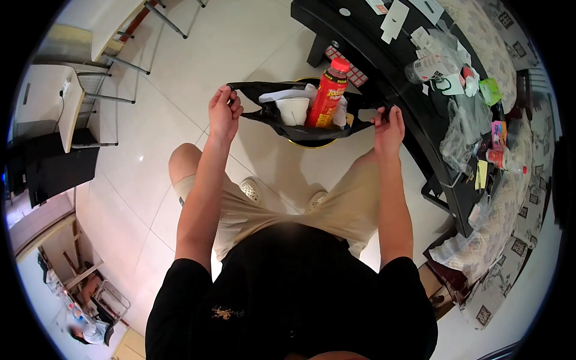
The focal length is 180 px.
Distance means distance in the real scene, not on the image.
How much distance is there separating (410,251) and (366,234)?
15.3 centimetres

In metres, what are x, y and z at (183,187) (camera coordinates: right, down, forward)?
(-0.280, 0.005, 0.455)

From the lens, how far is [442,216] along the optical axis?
3.207 feet

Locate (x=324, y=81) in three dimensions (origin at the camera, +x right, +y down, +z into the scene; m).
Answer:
(0.089, -0.232, 0.356)

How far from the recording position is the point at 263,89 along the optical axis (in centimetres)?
41.3

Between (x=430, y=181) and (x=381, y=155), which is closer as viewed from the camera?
(x=381, y=155)

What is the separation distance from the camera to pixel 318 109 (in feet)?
1.39

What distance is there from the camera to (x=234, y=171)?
893 millimetres

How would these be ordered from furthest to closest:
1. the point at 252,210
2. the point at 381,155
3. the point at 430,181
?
1. the point at 430,181
2. the point at 252,210
3. the point at 381,155

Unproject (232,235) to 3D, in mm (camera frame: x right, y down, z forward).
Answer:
(-148, 142, 495)

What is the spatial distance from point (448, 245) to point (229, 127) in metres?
1.38

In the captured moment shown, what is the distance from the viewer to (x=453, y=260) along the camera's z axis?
0.72 m

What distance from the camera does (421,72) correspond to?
29.5 cm

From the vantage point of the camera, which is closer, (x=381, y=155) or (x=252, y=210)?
(x=381, y=155)

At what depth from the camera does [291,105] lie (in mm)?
443

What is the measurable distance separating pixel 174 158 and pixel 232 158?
42.6 cm

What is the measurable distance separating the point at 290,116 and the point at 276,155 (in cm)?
40.9

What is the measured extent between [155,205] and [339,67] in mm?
1216

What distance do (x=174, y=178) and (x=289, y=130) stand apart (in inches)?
14.01

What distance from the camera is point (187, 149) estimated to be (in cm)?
47.3

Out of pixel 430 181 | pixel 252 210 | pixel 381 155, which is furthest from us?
pixel 430 181

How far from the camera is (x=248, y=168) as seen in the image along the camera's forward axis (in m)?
0.89
